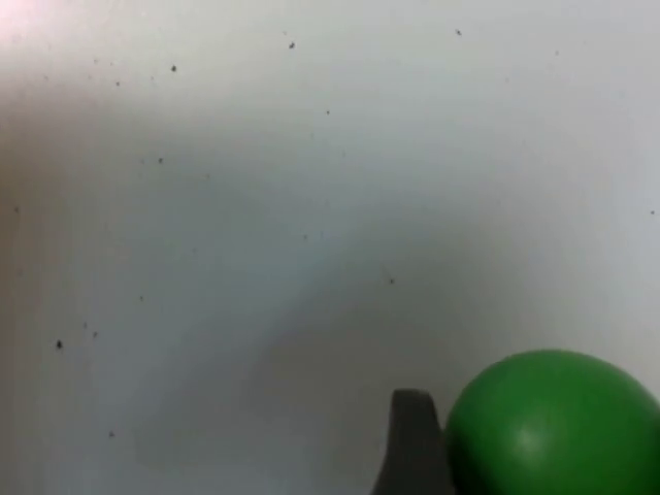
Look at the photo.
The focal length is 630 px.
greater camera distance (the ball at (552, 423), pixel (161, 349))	pixel (161, 349)
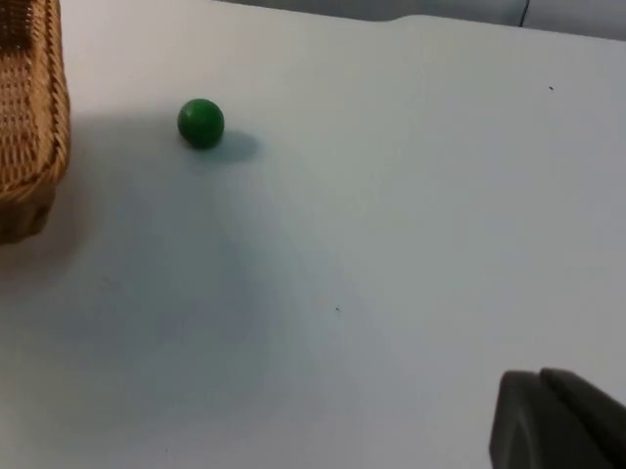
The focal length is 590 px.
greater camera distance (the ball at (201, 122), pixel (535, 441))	the ball at (201, 122)
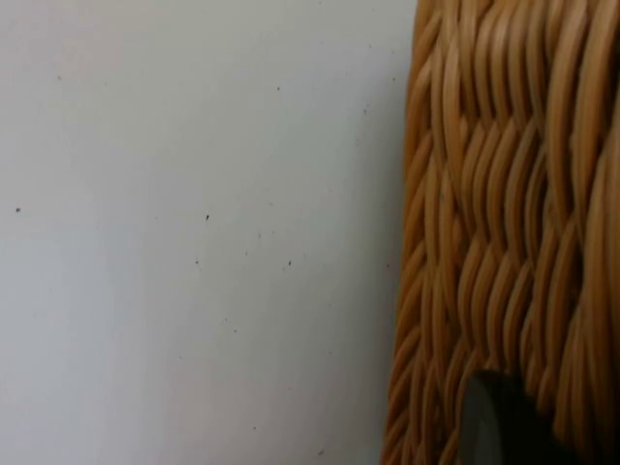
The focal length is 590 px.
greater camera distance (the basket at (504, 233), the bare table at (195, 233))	the bare table
